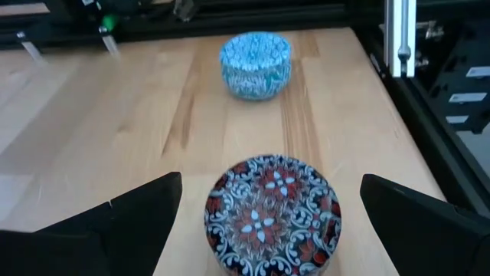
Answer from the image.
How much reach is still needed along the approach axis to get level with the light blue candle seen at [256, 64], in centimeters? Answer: ~11.1 centimeters
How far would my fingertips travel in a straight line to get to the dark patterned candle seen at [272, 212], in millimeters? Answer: ~12 millimeters
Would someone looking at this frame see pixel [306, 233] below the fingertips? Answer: Yep
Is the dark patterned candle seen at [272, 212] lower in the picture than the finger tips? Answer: Yep
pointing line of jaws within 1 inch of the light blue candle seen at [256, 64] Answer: Nope
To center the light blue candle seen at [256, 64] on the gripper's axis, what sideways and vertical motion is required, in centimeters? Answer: Left: 0.3 centimeters; up: 4.5 centimeters
